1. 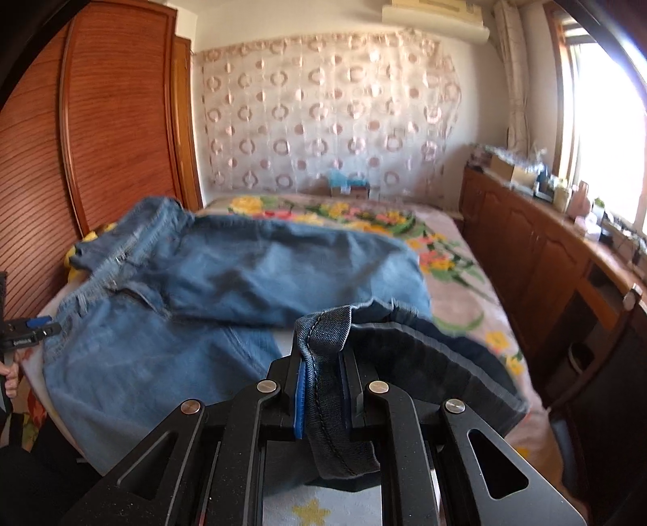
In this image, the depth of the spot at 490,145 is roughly 1.68 m.
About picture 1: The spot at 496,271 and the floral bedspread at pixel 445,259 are 0.79 m apart.
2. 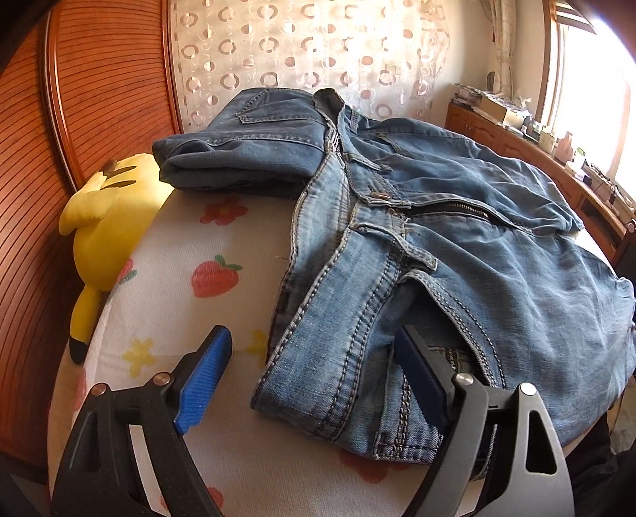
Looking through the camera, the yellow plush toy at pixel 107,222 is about 0.30 m away.
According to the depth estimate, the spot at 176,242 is 0.18 m from the camera.
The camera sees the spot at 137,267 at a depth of 0.16 m.
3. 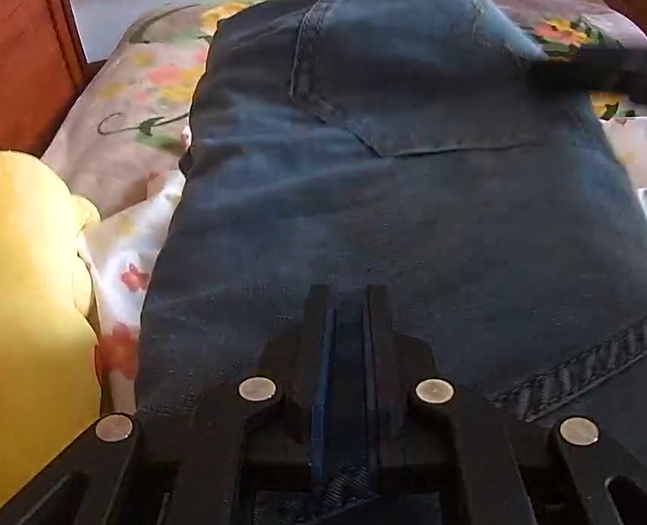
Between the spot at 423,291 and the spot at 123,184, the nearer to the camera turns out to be the spot at 423,291.
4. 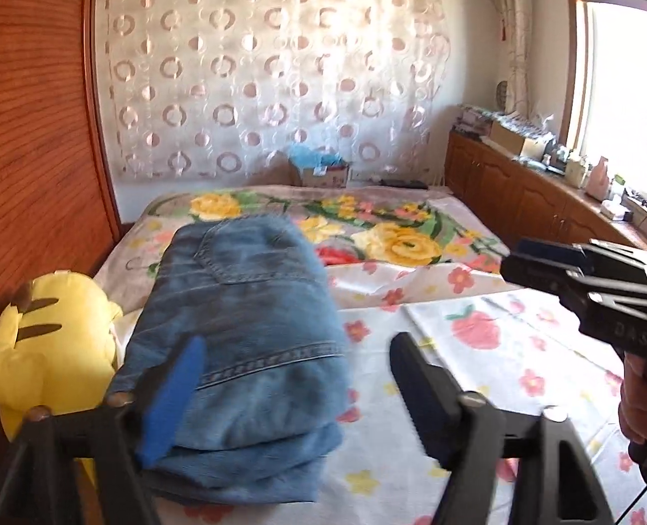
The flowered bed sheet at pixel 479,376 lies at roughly 0.31 m from the camera.
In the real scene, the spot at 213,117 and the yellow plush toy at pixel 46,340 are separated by 1.70 m, point to point.
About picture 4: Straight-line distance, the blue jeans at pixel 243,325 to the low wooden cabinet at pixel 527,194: 1.78 m.
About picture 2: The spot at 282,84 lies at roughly 1.54 m from the camera.
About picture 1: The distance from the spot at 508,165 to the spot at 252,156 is 2.06 m.
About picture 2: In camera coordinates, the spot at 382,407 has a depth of 0.09 m.
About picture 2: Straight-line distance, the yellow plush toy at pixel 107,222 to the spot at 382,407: 0.45 m.
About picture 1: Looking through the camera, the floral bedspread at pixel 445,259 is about 0.98 m away.
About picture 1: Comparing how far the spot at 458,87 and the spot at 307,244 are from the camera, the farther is the spot at 458,87.
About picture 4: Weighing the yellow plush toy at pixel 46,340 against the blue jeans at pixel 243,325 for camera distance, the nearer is the blue jeans.
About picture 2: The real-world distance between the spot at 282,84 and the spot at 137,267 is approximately 1.99 m.
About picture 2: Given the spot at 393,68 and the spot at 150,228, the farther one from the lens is the spot at 393,68.
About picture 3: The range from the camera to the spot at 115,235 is 0.48 m.
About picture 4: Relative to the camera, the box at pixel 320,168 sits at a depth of 1.82 m.
